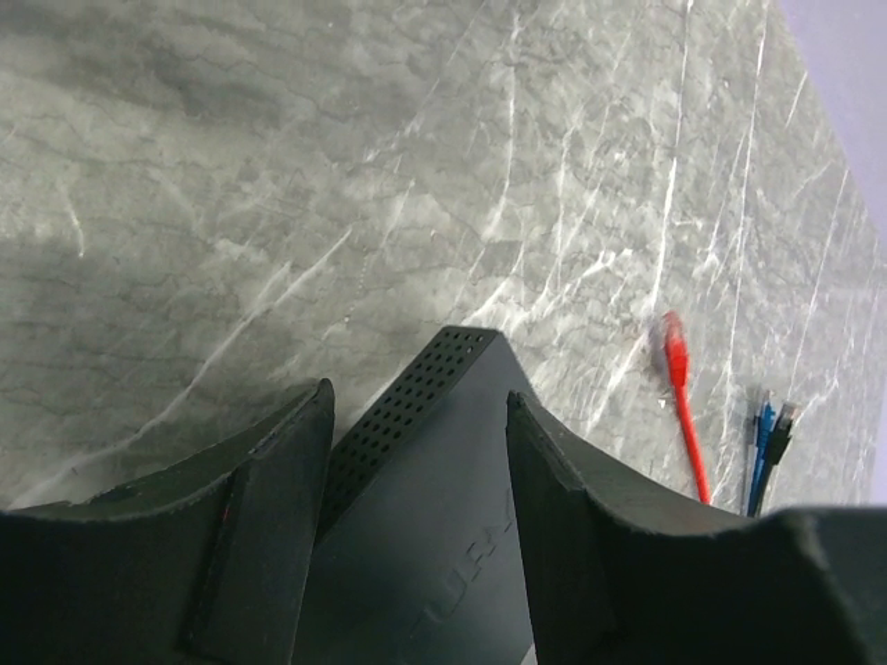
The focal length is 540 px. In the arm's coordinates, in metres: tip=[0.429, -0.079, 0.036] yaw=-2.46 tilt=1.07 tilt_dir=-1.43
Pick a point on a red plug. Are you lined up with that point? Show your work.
Red plug: at (675, 347)
Spot straight below the gripper: (370, 391)
Gap right in the picture ≈ 0.180 m
Gap up in the picture ≈ 0.009 m
Picture right, in the arm's axes = (cos(yaw), sin(yaw)) = (cos(-2.46), sin(-2.46)) = (-0.777, -0.630)
Picture up, in the arm's axes = (-sin(yaw), cos(yaw)) = (0.630, -0.777)
Move = gap right × picture right + gap up × picture up = 0.180 × (-0.777, -0.630) + 0.009 × (0.630, -0.777) = (-0.134, -0.120) m
Goal = tip + move = (0.429, -0.079) + (-0.134, -0.120) = (0.295, -0.199) m
Distance to move = √((-0.134)² + (-0.120)²) = 0.180 m
Lined up (within 0.02 m)? 0.180 ≥ 0.02, so no
